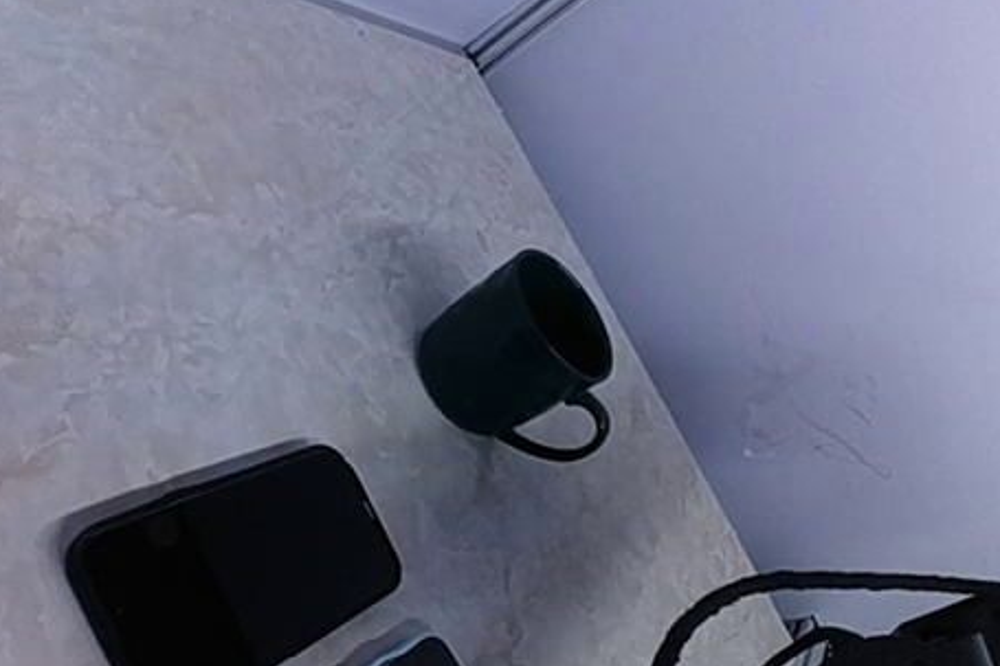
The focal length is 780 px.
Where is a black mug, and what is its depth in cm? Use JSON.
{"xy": [521, 346], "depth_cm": 42.0}
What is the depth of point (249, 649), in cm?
26.0
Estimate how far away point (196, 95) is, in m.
0.394
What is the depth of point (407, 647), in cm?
32.8
